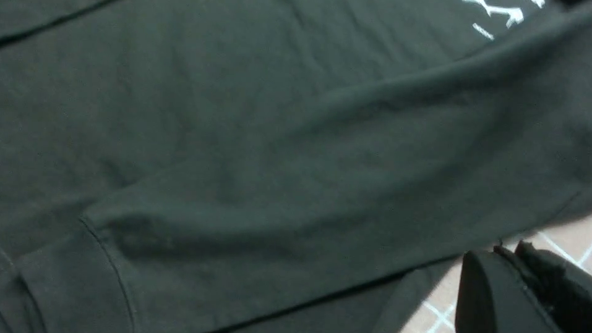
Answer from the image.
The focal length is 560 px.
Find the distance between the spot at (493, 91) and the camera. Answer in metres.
That's 0.452 metres.
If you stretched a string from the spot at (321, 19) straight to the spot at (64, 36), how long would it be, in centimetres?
About 21.6 centimetres apart.
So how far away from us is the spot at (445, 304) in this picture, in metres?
It's about 0.366 metres away.
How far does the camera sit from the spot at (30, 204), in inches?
It's about 15.2 inches away.
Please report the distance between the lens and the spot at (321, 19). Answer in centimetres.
Close to 48.6 centimetres.
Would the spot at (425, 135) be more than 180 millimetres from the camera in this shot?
yes
